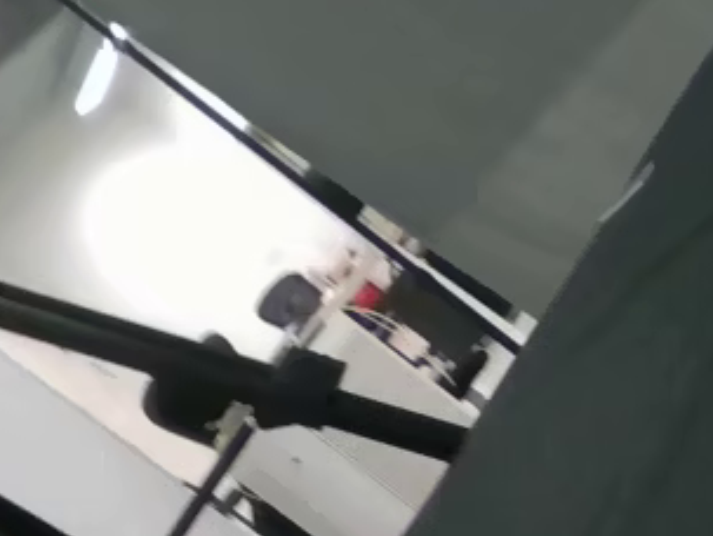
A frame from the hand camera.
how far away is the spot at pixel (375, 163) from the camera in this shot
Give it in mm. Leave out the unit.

2419

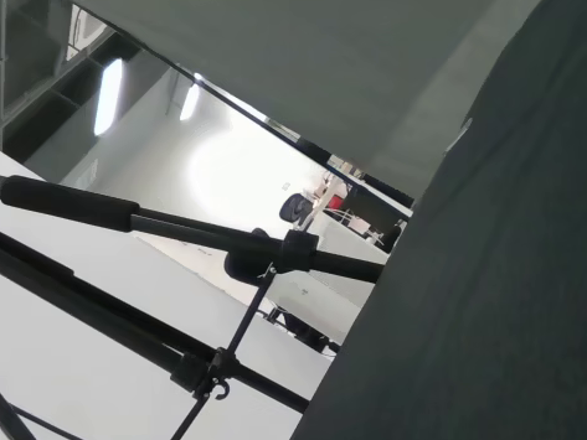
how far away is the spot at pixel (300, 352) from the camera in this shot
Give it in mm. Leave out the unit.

2622

